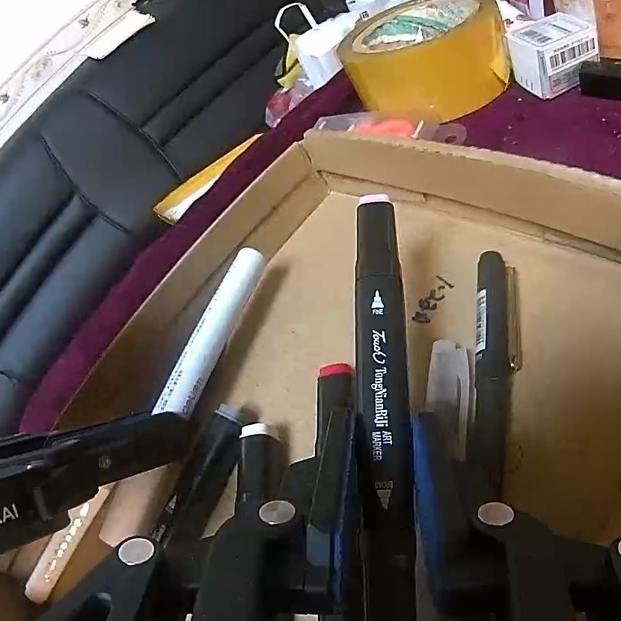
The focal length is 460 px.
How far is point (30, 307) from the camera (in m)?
0.827
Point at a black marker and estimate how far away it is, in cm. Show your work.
Pixel: (378, 341)
Edges: (361, 429), (410, 428)
Span in pixels = sqrt((410 - 361)^2 + (429 - 428)^2) = 49 px
True span ≈ 1.3 cm
Depth = focal length * true span / span in pixels = 460 * 1.3 / 49 = 12.2 cm
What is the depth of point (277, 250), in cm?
24.2
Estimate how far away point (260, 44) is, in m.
1.015
